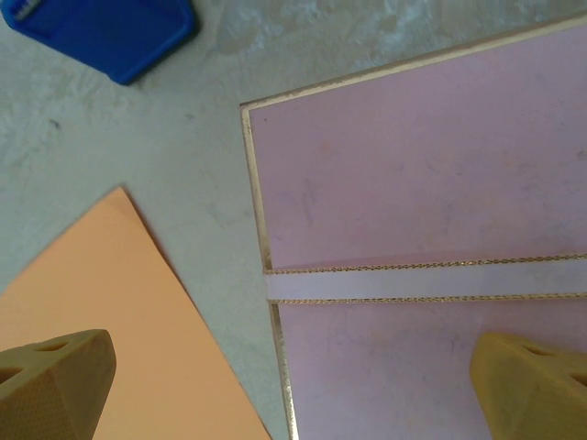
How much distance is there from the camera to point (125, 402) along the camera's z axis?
0.785ft

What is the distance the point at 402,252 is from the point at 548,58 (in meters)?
0.059

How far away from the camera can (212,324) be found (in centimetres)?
20.5

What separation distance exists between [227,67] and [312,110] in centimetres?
9.7

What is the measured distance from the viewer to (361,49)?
0.521 feet

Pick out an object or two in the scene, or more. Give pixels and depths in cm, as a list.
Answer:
- pale ribbon (431,280): 9.9 cm
- orange sheet (111,321): 23.6 cm
- gift box (431,183): 9.8 cm

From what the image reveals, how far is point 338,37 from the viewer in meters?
0.162

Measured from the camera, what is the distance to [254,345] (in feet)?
0.642

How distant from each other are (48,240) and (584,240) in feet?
0.963

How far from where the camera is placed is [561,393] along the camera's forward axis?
6.5 centimetres

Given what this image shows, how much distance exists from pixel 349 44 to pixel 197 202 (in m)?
0.111

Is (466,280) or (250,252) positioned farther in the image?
(250,252)

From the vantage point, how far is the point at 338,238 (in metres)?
0.109

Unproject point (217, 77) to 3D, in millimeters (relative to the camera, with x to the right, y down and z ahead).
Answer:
(-38, -73, 187)

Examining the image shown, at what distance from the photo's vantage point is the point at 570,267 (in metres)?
0.087

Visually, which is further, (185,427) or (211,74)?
(185,427)

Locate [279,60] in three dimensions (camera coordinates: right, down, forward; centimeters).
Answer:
(-0.6, -7.6, 17.4)

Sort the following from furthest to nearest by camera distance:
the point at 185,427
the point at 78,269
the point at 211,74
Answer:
1. the point at 78,269
2. the point at 185,427
3. the point at 211,74
